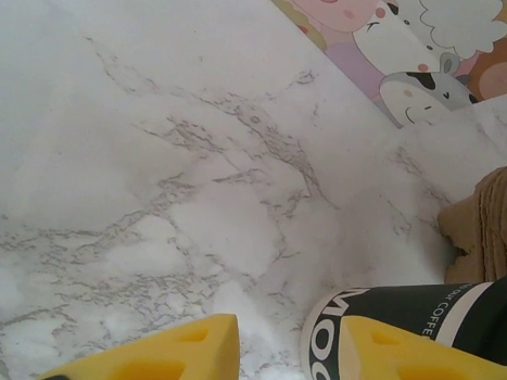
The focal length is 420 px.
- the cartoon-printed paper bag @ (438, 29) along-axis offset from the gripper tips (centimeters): 15.2
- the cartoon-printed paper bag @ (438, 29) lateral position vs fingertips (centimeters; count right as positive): 7.0
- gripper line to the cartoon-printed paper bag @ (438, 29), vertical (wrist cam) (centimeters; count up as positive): 4.7
